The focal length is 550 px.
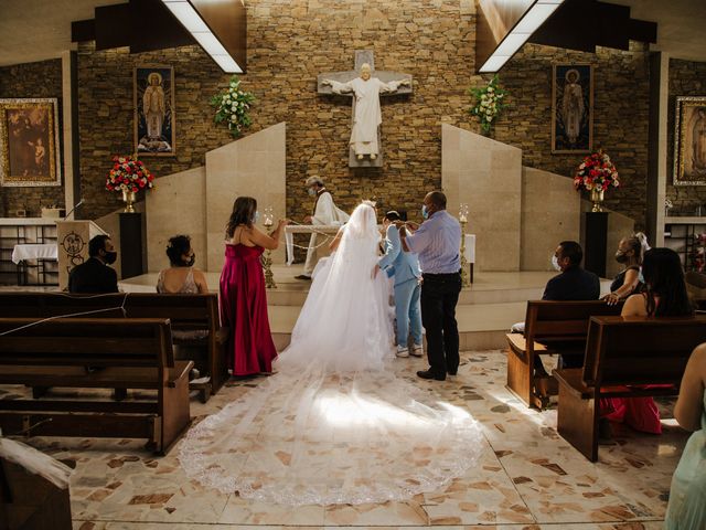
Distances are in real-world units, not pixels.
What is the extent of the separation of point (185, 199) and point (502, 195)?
5.68 meters

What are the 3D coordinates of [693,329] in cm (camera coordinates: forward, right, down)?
(301, 185, 35)

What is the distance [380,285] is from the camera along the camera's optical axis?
17.3 ft

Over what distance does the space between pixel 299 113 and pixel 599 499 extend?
9020 mm

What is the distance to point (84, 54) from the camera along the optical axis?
1045cm

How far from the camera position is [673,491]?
6.13 ft

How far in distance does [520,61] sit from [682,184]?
161 inches

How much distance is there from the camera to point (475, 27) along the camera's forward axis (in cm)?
1023

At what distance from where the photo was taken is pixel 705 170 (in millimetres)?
10961

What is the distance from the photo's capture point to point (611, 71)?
10477mm

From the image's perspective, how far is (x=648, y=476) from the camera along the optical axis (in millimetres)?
2855

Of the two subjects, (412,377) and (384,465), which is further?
(412,377)

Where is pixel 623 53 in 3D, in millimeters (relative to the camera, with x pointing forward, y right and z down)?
(10453, 5121, -3995)

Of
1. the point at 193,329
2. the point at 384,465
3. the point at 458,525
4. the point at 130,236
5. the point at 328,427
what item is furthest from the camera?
the point at 130,236

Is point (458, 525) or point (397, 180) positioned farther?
point (397, 180)

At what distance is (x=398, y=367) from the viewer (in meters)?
4.99

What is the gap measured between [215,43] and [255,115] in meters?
2.27

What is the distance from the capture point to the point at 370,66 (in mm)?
10195

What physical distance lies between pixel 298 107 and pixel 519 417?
8075 mm

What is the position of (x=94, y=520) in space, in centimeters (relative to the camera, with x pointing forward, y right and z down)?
(245, -115, 113)

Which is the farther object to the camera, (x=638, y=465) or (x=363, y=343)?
(x=363, y=343)

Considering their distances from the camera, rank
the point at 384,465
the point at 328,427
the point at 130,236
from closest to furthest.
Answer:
the point at 384,465 < the point at 328,427 < the point at 130,236

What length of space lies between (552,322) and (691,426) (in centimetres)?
203
